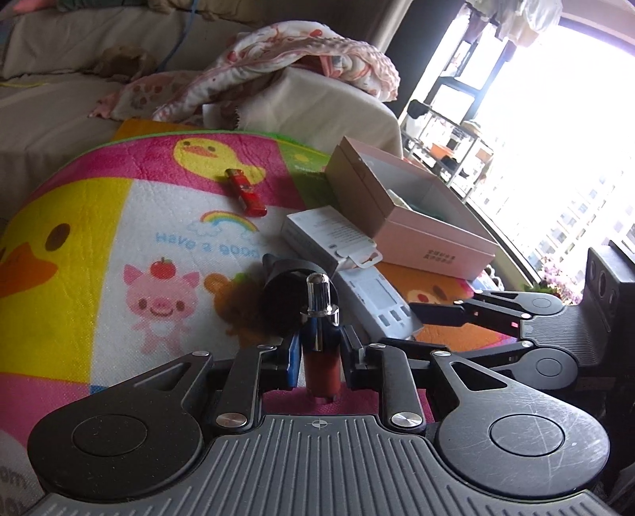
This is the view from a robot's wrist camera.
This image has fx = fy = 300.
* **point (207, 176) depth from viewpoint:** 0.3 meters
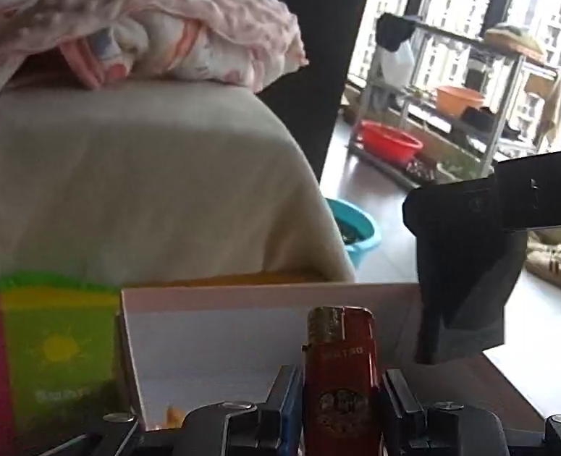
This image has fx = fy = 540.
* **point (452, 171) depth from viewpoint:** 2.3 meters
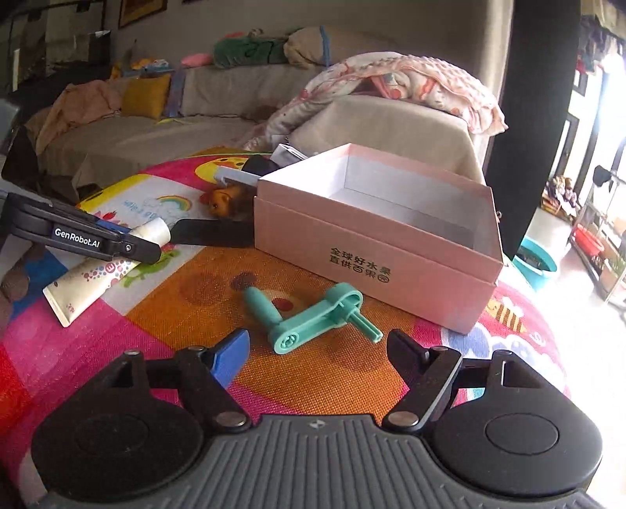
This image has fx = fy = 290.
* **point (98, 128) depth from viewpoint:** 1.1 meters
